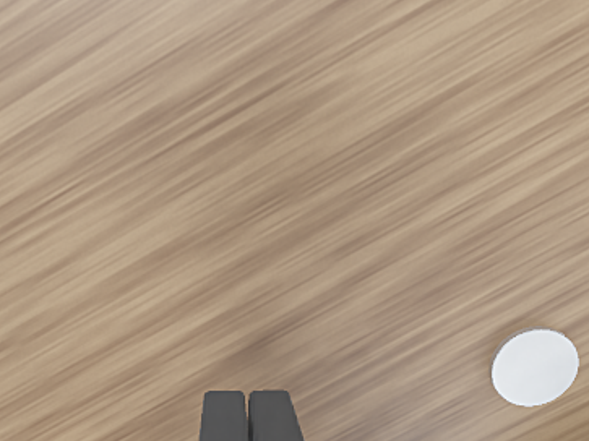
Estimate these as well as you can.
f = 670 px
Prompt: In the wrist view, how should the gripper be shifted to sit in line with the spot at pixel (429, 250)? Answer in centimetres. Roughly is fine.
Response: 5 to the right, 0 up

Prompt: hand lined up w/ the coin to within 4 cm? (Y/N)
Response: N

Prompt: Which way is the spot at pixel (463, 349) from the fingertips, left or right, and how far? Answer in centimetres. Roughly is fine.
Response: 6 to the right

